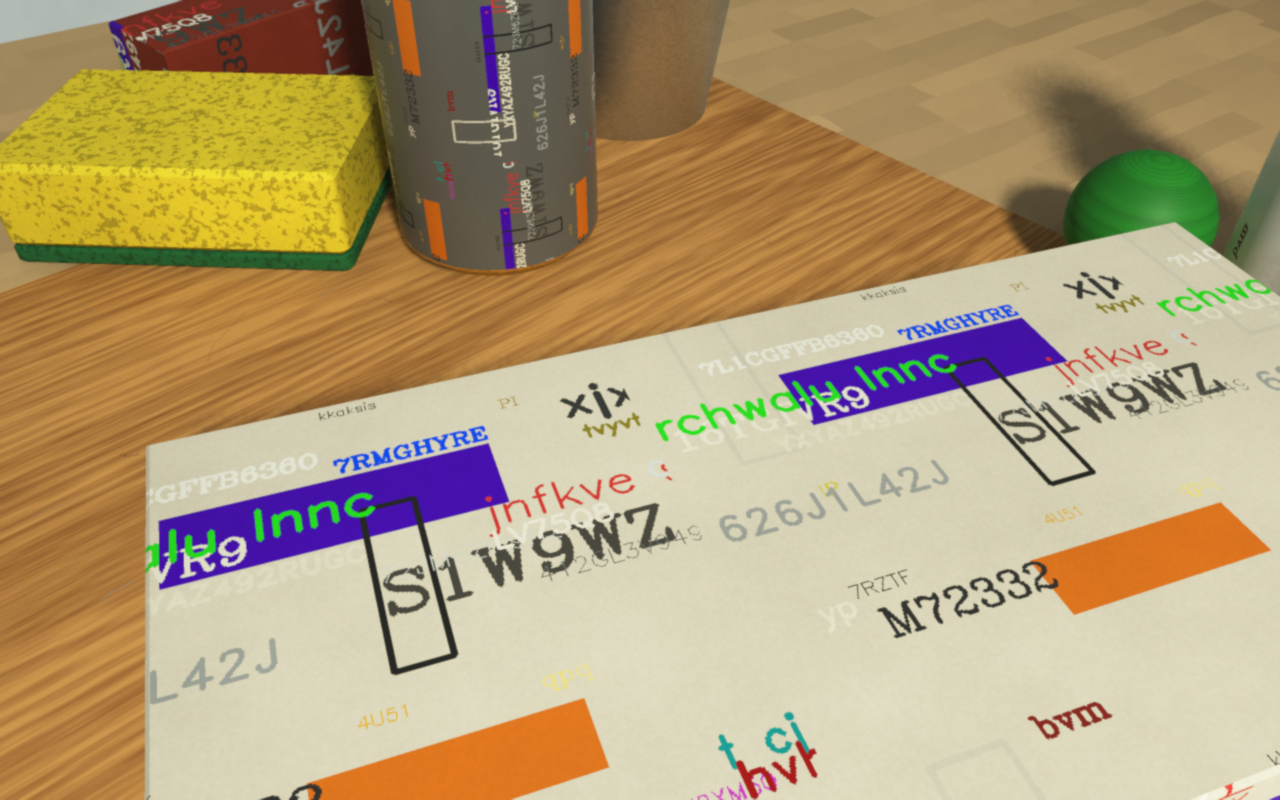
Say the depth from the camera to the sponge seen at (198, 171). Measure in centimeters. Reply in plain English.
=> 30.8 cm, roughly.
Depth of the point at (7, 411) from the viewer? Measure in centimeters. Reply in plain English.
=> Somewhere near 27.8 cm.
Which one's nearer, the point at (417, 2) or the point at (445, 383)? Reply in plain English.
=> Looks like the point at (445, 383).
